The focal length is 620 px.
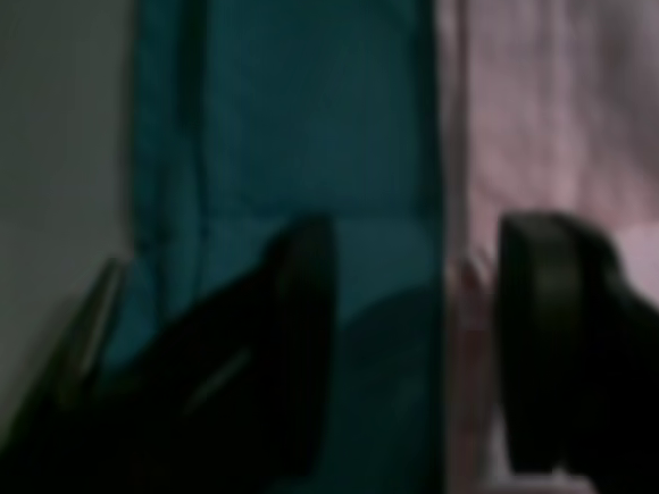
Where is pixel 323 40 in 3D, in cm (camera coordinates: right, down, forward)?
(0.0, -5.8, 18.5)

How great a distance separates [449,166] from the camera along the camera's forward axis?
0.164 m

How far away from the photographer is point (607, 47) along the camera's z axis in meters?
0.155

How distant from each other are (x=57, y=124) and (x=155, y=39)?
4.4 cm

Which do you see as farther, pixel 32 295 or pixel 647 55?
pixel 32 295

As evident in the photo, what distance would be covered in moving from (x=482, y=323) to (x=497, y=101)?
59 mm

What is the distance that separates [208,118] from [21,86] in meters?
0.079

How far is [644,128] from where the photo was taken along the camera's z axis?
0.147 metres

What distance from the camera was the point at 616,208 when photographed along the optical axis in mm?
146

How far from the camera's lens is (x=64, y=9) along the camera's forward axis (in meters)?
0.228

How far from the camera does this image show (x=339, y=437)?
6.31 inches

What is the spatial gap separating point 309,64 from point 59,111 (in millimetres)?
88

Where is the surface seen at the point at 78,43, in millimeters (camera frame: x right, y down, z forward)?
(-78, -64, 223)

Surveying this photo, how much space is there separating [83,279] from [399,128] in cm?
10.8

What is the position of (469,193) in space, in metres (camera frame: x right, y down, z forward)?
(0.037, -0.014, 0.159)

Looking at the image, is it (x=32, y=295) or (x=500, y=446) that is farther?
(x=32, y=295)

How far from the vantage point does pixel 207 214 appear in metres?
0.183

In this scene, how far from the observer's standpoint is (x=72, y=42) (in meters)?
0.224

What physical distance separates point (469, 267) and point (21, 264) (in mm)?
145

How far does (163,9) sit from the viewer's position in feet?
0.678
